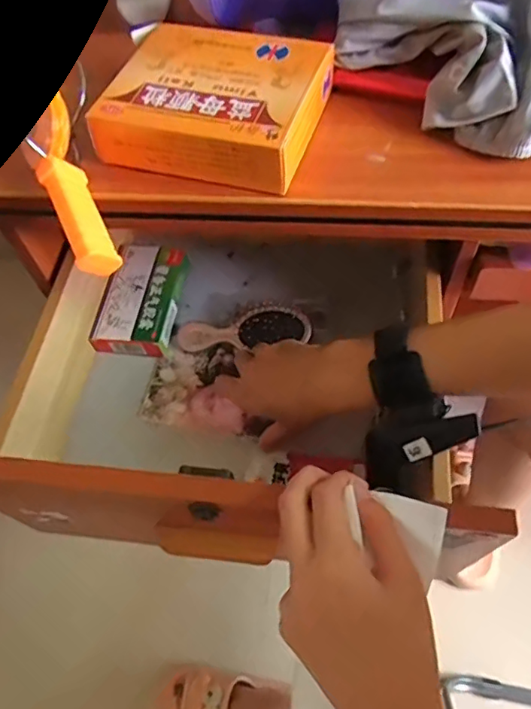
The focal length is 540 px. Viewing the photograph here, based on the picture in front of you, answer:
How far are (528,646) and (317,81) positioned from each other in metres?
0.865

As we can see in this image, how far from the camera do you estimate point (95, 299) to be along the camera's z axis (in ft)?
1.847

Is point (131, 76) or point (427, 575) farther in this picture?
point (131, 76)

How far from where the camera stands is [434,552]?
30.5 cm

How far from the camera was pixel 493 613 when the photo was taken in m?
0.854

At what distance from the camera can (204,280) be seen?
604 millimetres

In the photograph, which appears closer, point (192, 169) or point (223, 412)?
point (192, 169)

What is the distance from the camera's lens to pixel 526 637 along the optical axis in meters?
0.833

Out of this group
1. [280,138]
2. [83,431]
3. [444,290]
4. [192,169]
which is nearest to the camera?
[280,138]

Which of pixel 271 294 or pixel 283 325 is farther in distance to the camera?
pixel 271 294

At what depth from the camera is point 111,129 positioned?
372 mm

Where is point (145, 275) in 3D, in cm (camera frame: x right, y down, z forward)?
(-12.9, -8.5, 57.9)

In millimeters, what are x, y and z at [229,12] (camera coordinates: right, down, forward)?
(-29, -281, 442)

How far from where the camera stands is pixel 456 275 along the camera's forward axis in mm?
474

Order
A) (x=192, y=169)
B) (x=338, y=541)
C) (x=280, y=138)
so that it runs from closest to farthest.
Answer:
1. (x=338, y=541)
2. (x=280, y=138)
3. (x=192, y=169)

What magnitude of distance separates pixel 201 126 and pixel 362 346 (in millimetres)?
186

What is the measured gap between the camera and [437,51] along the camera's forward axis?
38.5 cm

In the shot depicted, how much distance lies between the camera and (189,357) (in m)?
0.554

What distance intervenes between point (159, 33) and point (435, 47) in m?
0.205

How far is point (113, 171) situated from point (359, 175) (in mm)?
180

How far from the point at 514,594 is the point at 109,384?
29.06 inches

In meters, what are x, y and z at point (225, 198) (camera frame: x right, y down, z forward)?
(-0.028, -0.108, 0.373)

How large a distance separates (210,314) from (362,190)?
265mm
